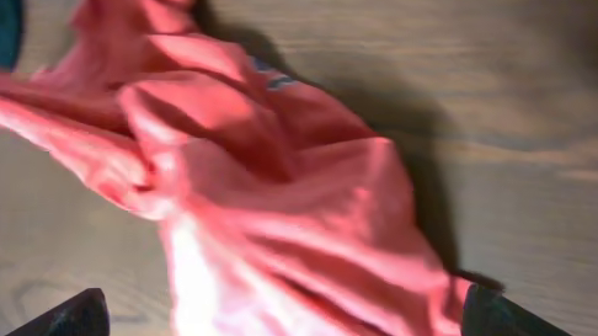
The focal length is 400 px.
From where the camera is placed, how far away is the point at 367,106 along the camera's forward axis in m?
0.31

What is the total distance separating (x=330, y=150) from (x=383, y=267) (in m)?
0.09

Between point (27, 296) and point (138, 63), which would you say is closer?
point (138, 63)

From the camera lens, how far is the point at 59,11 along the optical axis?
0.48 meters

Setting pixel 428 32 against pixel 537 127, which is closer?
pixel 537 127

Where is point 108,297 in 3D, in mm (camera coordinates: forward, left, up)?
(396, 194, -132)

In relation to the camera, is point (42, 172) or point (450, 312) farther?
point (42, 172)

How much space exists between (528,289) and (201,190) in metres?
0.21

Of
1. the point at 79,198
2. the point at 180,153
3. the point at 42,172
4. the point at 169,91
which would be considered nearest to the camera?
the point at 180,153

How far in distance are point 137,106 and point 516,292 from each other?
0.28 metres

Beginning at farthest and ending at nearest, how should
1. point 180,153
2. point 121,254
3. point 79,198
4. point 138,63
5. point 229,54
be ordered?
point 79,198 → point 121,254 → point 138,63 → point 229,54 → point 180,153

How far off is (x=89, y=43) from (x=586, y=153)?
0.46 m

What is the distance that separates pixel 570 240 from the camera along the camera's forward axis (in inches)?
9.69

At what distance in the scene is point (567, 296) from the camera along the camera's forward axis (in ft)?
0.80

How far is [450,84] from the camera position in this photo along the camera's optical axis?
284 mm

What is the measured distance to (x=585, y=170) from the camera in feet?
0.81

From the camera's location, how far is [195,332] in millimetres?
242

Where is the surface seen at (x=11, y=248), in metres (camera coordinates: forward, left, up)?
(0.470, 0.353, -0.098)

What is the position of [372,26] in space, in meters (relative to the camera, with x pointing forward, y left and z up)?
(0.311, -0.056, 0.109)

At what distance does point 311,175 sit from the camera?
270mm

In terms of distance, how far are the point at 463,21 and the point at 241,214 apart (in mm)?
204

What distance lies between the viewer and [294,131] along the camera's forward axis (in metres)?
0.31

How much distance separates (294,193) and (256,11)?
0.19 metres
